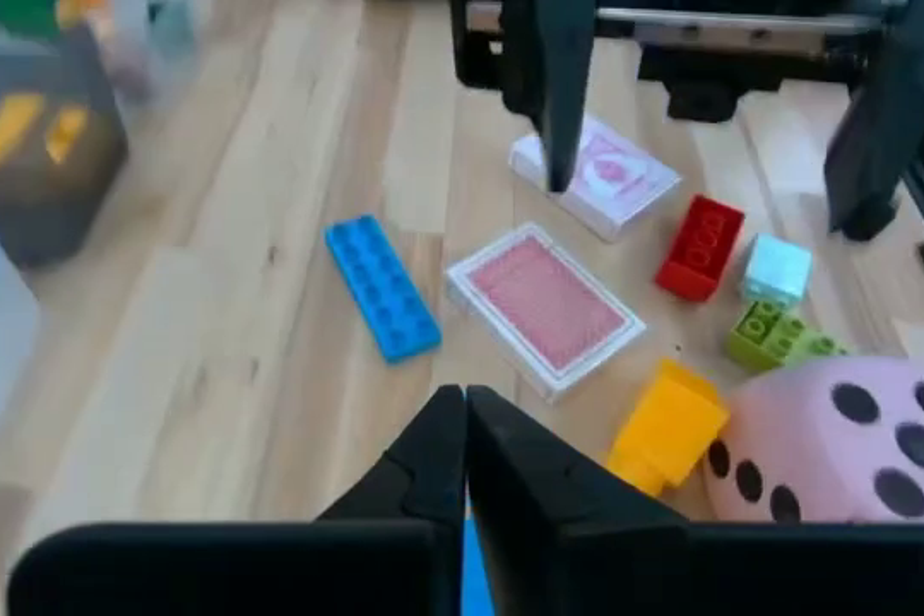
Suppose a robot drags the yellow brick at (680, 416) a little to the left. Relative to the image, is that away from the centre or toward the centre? Toward the centre.
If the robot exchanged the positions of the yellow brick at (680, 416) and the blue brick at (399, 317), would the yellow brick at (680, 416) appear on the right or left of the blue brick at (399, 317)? Left.
